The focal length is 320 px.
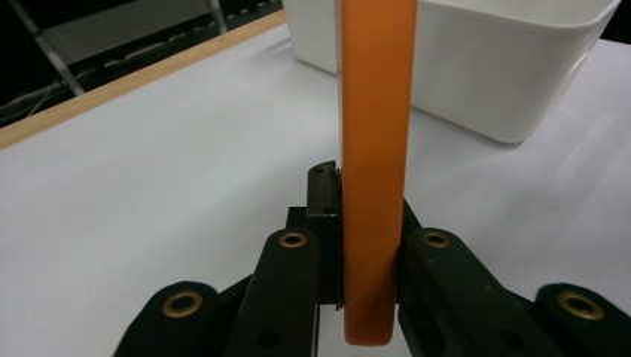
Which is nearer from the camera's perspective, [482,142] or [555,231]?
[555,231]

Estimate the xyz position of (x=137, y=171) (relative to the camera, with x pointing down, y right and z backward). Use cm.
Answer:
(-0.6, -15.3, -27.6)

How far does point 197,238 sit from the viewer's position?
0.727ft

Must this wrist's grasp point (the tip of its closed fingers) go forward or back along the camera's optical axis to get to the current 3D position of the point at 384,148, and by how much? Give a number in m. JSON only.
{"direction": "back", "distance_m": 0.043}

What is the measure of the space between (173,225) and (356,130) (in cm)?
20.1

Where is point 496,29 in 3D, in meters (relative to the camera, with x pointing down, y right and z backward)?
(-0.096, 0.115, -0.205)

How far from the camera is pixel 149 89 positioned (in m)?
0.375

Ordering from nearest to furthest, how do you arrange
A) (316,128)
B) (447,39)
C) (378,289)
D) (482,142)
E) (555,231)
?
(378,289) < (555,231) < (447,39) < (482,142) < (316,128)

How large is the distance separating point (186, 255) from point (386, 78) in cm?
19.2

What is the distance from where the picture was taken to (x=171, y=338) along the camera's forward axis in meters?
0.051

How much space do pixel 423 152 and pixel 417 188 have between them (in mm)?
39

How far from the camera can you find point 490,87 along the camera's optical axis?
23.0 centimetres

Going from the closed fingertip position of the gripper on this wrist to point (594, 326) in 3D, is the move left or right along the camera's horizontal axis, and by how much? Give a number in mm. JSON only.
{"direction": "right", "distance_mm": 37}

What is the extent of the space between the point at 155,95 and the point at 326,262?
35.2 centimetres

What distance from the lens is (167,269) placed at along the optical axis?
207 millimetres

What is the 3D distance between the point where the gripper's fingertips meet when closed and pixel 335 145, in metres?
0.164

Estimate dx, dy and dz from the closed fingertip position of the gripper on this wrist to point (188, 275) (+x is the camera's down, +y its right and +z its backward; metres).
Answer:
(0.053, -0.089, -0.089)

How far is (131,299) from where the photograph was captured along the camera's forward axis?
19.5 centimetres

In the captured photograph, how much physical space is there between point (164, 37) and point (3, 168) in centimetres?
194.2

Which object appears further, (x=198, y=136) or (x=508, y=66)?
(x=198, y=136)

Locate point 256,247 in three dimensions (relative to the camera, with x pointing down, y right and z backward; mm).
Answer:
(45, -39, -212)

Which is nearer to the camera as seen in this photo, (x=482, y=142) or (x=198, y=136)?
(x=482, y=142)

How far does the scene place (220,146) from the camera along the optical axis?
0.945ft

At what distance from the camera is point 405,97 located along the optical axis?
67 mm

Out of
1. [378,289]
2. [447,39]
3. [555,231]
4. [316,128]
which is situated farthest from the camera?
[316,128]

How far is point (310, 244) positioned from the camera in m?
0.074

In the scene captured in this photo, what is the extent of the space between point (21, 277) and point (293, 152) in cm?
20.7
